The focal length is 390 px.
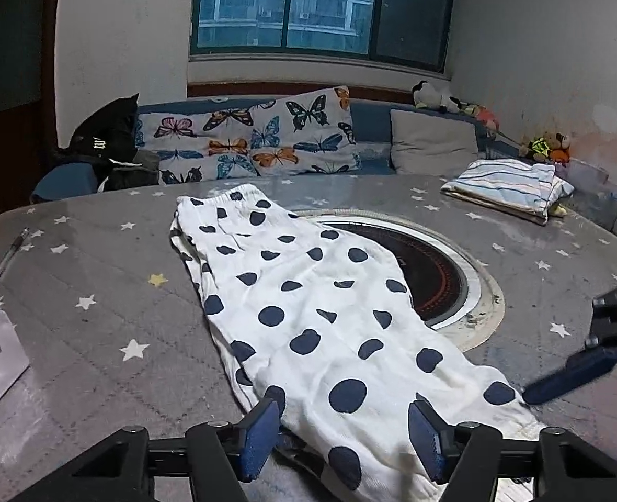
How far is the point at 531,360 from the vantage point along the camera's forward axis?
0.28 m

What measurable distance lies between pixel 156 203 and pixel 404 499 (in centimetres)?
53.9

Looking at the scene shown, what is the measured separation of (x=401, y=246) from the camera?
473 mm

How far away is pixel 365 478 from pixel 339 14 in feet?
10.42

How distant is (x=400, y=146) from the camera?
2.20 meters

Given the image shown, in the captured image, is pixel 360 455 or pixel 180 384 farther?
pixel 180 384

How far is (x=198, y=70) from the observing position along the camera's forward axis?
239.5cm

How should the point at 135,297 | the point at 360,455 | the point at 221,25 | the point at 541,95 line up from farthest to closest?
1. the point at 221,25
2. the point at 541,95
3. the point at 135,297
4. the point at 360,455

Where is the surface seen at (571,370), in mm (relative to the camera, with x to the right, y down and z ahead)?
(135, 57, 160)

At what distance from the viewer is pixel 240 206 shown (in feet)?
1.66

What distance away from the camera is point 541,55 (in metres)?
1.97

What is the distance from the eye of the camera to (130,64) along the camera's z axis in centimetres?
180.4

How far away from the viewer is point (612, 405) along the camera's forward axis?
22.7 cm

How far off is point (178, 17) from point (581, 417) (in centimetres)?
229.6

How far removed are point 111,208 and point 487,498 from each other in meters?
0.61

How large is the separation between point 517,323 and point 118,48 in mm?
2233

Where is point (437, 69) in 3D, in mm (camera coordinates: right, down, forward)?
(1067, -1617, 3002)

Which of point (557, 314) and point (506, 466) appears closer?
point (506, 466)

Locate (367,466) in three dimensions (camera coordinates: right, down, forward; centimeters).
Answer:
(2.5, 9.3, 14.9)

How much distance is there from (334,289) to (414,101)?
95.45 inches

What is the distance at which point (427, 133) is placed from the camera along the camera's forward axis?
2199 mm

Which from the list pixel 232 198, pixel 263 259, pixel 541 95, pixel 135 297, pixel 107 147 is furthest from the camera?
pixel 541 95

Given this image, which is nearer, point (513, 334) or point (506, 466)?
point (506, 466)
